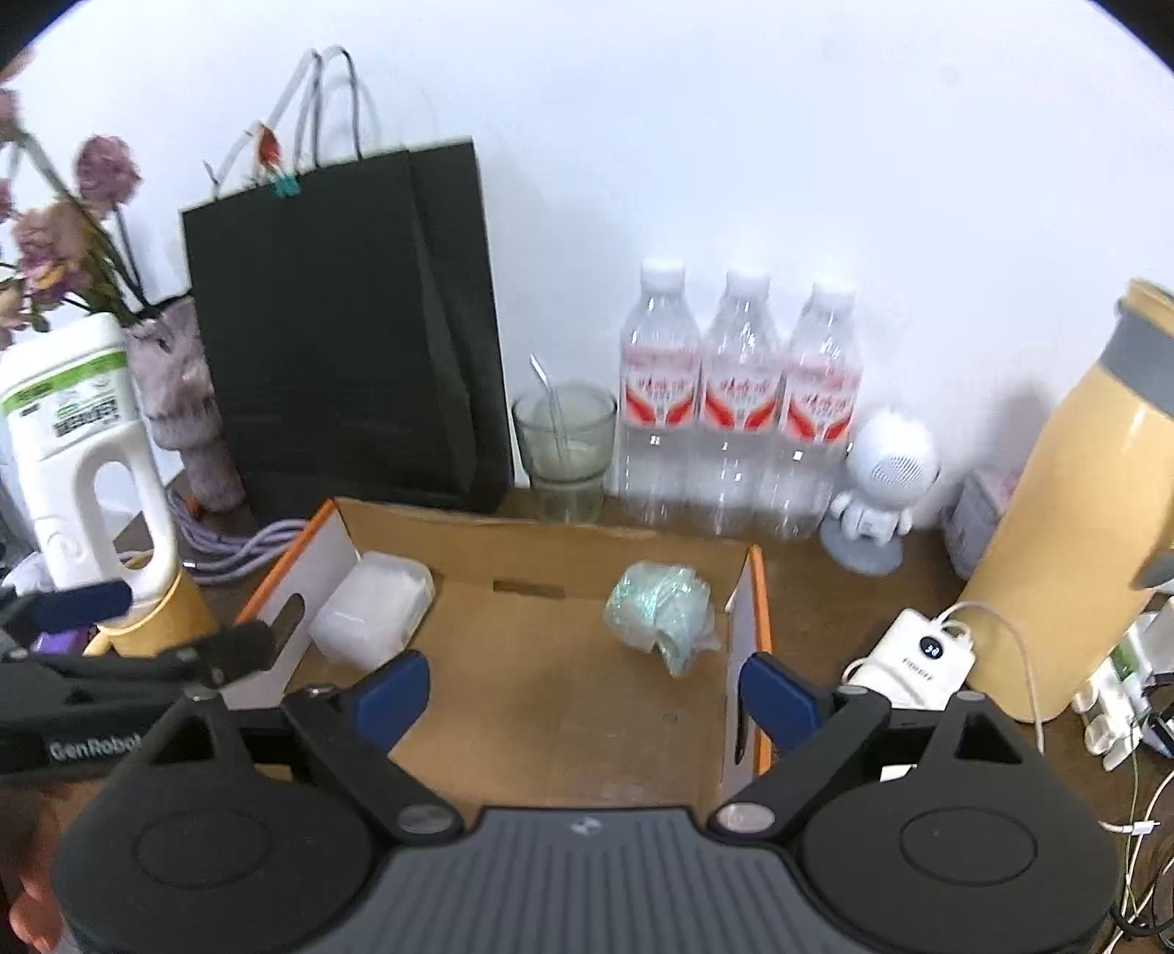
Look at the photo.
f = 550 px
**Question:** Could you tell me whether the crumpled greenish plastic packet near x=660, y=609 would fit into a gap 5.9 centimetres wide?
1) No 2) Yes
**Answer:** 1) No

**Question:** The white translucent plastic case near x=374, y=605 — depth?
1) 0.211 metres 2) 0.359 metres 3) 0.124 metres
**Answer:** 2) 0.359 metres

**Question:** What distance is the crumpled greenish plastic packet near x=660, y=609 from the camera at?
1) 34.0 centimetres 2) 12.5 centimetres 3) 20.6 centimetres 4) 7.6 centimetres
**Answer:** 1) 34.0 centimetres

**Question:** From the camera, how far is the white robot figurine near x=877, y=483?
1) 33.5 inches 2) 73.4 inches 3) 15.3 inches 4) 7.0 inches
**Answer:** 3) 15.3 inches

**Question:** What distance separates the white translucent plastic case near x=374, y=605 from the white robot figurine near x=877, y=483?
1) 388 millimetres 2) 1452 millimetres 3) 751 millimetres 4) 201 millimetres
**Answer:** 1) 388 millimetres

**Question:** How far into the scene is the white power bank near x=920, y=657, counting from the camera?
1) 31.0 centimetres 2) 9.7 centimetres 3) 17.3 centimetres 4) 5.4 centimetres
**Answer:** 1) 31.0 centimetres

